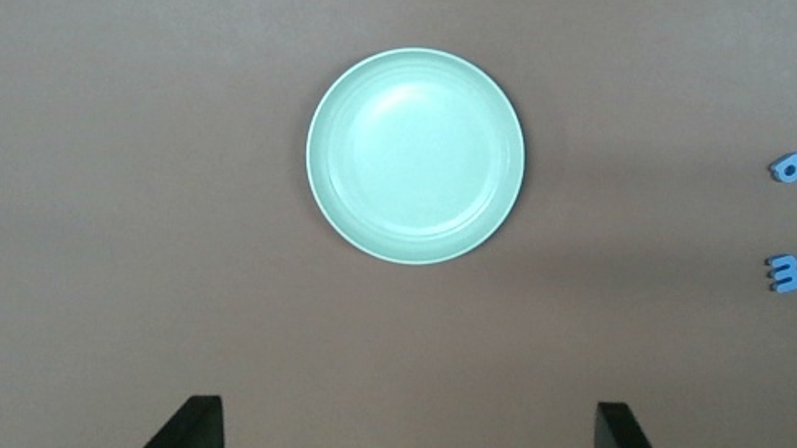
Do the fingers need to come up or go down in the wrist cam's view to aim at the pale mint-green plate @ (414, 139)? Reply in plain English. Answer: Up, as the camera sees it.
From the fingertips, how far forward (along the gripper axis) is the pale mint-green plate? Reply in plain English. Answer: That'd be 17.4 inches.
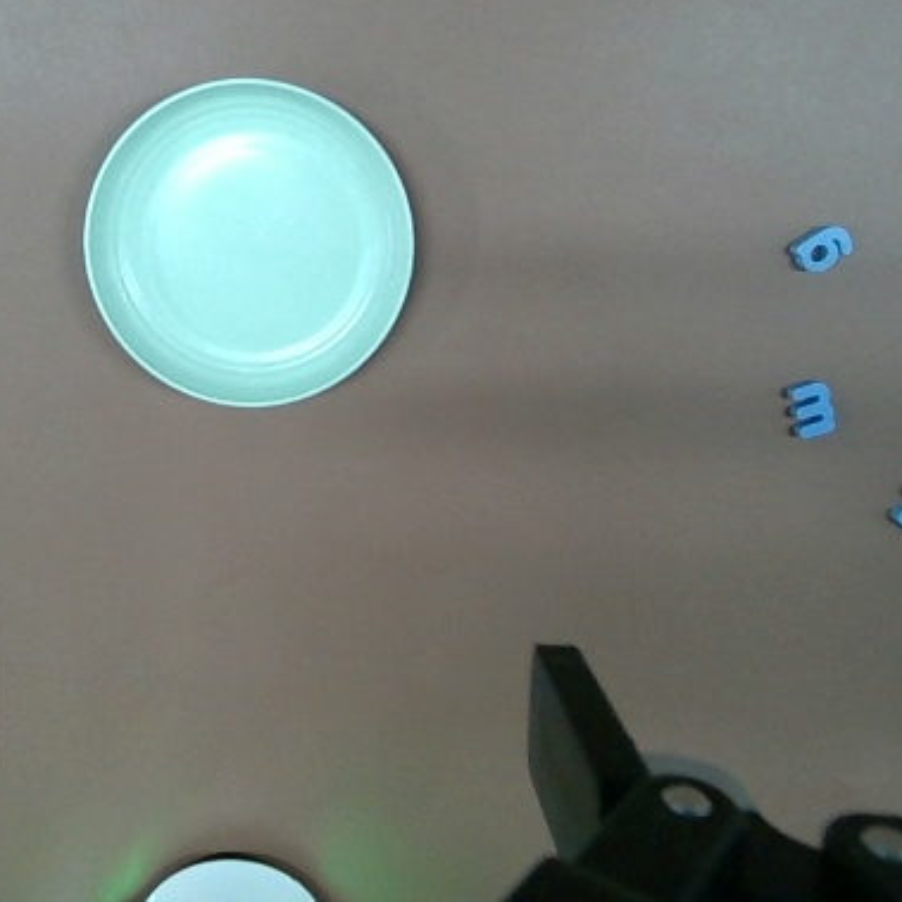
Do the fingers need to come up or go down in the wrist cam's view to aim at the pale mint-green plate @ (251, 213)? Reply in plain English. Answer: Up, as the camera sees it.
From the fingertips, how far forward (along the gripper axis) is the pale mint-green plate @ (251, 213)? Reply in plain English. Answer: That'd be 16.6 inches.
